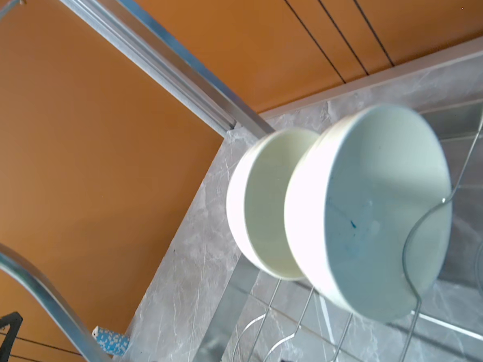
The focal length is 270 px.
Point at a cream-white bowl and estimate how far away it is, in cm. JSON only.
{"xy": [369, 180], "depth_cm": 19.8}
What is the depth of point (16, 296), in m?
0.555
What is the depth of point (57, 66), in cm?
54.2
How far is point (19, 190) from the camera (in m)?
0.536
